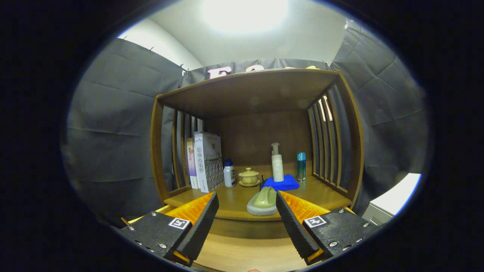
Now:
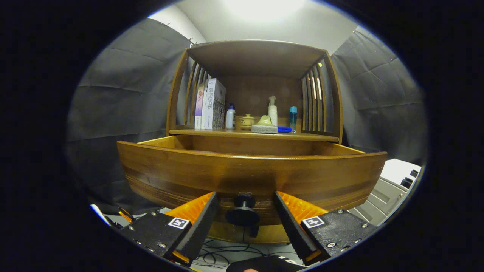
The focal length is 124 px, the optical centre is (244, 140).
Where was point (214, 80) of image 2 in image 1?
[200, 136]
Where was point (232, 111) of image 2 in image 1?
[229, 168]
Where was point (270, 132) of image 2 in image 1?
[267, 214]
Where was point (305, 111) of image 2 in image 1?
[315, 151]
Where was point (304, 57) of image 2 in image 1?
[310, 87]
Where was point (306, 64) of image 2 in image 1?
[313, 93]
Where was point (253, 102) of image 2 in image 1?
[255, 149]
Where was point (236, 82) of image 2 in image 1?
[232, 125]
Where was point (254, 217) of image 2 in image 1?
moved
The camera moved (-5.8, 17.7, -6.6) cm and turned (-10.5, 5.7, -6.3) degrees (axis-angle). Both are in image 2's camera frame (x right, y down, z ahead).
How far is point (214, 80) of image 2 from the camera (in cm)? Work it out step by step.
In image 1: (200, 136)
Lens distortion: too large to triangulate
Depth: about 44.7 cm
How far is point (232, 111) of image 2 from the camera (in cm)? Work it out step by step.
In image 1: (229, 168)
Lens distortion: too large to triangulate
Depth: about 53.5 cm
